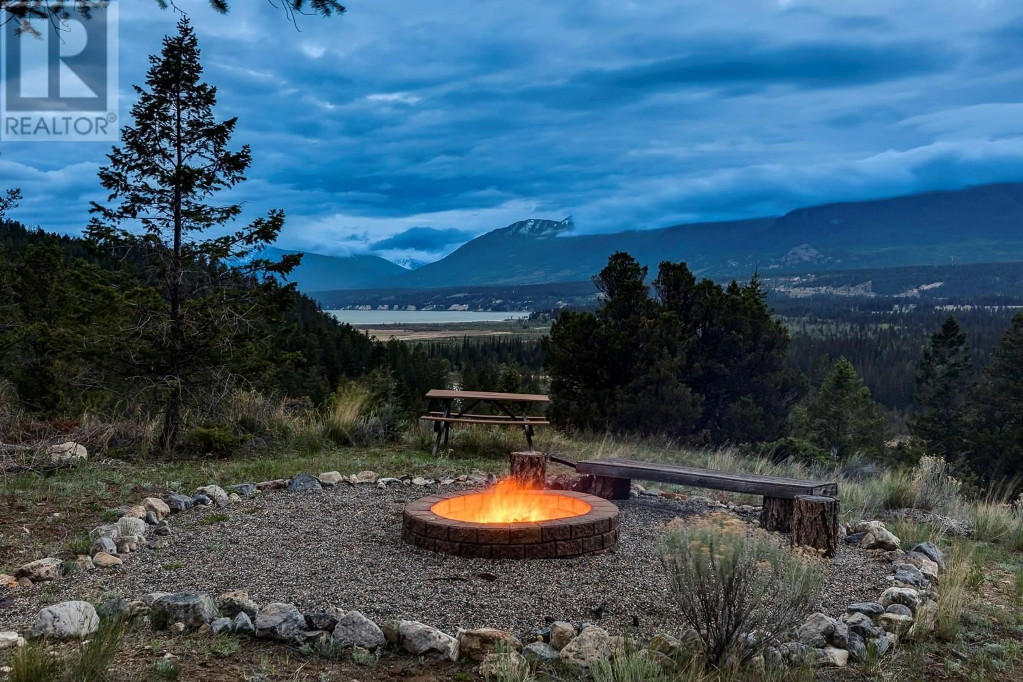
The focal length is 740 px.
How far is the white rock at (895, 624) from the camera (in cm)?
399.6
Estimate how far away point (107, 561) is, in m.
4.676
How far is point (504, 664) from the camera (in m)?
3.191
